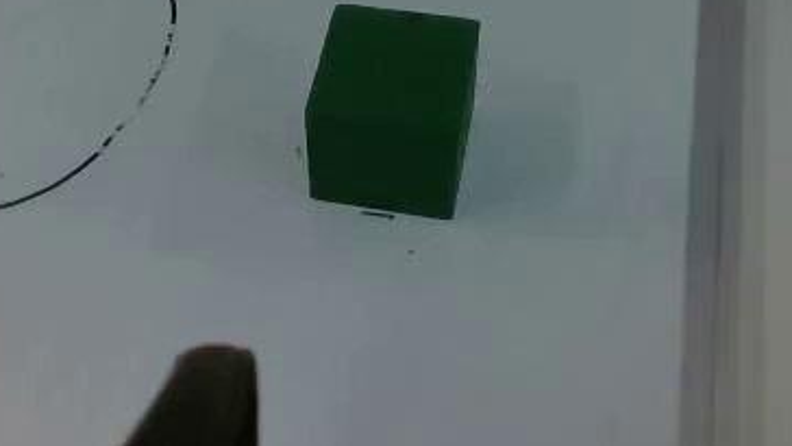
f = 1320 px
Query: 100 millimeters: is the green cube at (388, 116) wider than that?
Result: No
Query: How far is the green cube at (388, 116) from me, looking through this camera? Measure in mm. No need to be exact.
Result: 408 millimeters
